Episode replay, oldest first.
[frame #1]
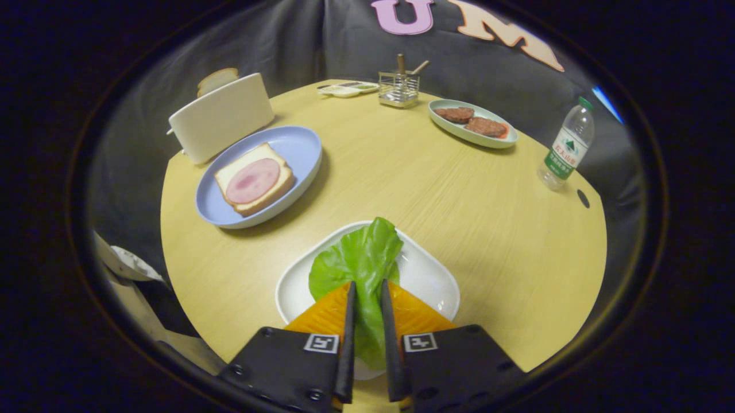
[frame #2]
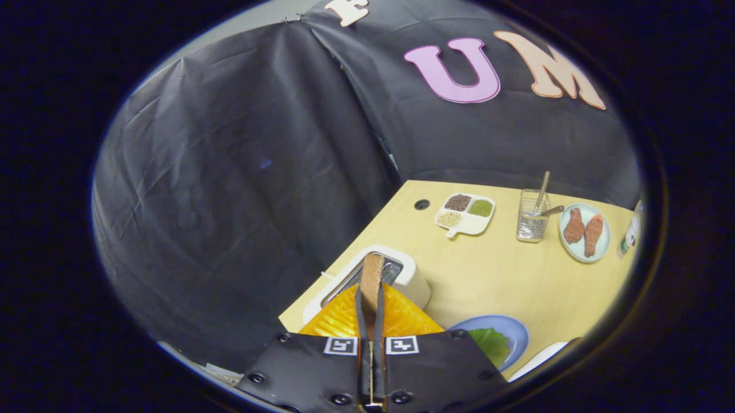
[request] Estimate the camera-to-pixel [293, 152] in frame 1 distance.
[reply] 268 millimetres
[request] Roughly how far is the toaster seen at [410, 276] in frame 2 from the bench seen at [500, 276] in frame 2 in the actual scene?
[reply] 244 millimetres
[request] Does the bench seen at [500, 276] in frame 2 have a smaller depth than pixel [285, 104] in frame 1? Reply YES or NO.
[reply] YES
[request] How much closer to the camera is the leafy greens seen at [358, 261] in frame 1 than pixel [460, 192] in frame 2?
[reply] 473 millimetres
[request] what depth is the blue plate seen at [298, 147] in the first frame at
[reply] 271 millimetres
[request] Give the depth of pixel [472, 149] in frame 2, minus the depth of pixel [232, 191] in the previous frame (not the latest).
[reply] 418 millimetres
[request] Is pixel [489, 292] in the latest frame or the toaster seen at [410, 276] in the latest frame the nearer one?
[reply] the toaster seen at [410, 276] in the latest frame
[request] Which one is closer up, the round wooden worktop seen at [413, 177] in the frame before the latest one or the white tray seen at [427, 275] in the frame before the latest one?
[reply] the white tray
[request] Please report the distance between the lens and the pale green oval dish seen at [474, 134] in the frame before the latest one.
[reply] 258 millimetres
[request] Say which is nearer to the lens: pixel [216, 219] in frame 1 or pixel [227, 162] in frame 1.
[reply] pixel [216, 219] in frame 1
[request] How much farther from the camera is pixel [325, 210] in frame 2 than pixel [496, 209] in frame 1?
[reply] 540 millimetres
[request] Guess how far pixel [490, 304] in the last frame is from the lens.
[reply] 291 millimetres
